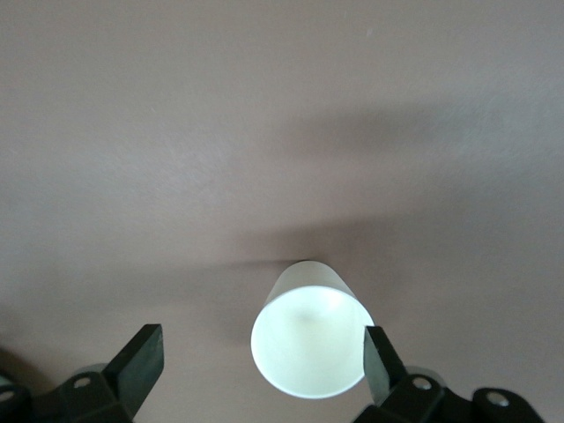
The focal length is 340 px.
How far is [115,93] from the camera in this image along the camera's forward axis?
267 millimetres

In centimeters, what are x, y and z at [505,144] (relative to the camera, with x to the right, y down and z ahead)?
(17.3, -5.6, 26.6)

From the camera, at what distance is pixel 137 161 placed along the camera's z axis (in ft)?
0.907

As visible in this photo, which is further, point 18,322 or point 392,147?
point 18,322

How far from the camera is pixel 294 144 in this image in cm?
27.1

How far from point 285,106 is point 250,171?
5.8 centimetres

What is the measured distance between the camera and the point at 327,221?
28.1 centimetres

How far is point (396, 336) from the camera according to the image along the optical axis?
297mm

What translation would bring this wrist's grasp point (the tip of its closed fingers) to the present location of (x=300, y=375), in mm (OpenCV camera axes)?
(21, 43, 58)

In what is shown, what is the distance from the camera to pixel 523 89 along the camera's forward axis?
0.259 meters

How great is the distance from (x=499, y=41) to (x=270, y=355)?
281 mm

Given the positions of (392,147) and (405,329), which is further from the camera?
(405,329)

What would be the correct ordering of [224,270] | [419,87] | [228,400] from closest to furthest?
[419,87] < [224,270] < [228,400]

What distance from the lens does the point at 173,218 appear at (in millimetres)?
284

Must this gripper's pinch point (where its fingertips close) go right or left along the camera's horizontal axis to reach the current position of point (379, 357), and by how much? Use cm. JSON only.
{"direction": "right", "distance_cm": 4.5}

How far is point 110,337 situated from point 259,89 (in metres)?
0.252

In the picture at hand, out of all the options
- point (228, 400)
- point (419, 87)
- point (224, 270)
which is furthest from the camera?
point (228, 400)

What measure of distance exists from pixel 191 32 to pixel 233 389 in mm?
305

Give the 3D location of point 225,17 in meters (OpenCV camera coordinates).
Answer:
(-0.045, -0.149, 0.256)

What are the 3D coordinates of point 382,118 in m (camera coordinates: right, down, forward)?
(0.076, -0.075, 0.265)

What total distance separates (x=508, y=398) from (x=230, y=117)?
0.787 feet

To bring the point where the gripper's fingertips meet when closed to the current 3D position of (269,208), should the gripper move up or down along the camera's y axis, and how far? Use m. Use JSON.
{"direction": "up", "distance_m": 0.068}

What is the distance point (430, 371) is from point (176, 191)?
270mm

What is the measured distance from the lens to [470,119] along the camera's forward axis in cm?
26.3

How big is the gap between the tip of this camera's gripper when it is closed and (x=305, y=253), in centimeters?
12.8

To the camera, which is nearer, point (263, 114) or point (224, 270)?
point (263, 114)

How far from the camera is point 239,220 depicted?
0.927ft
